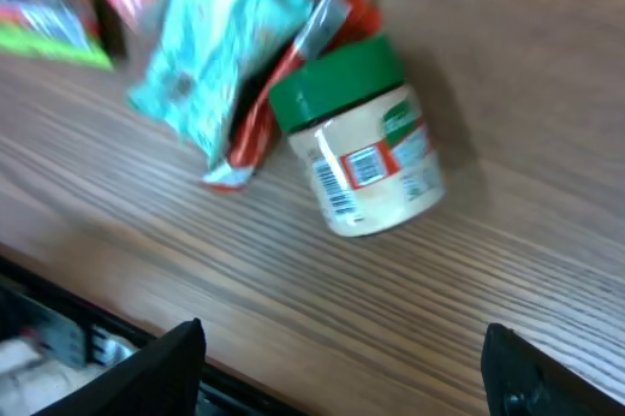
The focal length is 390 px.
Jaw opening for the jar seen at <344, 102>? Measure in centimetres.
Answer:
Around 6.0 cm
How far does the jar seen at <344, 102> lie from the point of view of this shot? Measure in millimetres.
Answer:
Around 168 mm
